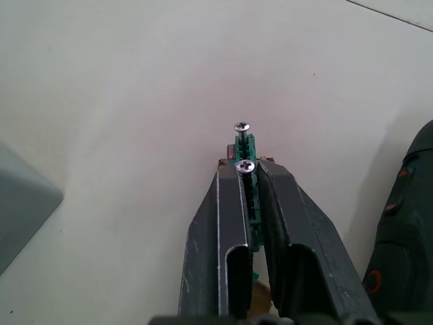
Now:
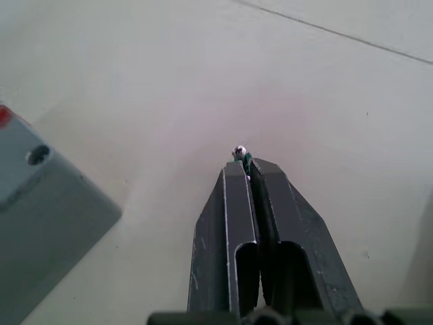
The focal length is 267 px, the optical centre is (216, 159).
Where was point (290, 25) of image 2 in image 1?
out of view
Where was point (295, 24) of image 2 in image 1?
out of view
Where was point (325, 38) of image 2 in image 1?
out of view
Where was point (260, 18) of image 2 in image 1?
out of view
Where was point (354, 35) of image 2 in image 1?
out of view
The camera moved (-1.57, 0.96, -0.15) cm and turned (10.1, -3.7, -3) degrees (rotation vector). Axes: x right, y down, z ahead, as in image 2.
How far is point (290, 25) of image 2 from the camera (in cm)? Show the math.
Same point in image 1: out of view, so can't triangulate
Depth ≈ 19.0 cm
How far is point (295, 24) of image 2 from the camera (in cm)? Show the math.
Same point in image 1: out of view, so can't triangulate
Depth ≈ 19.0 cm
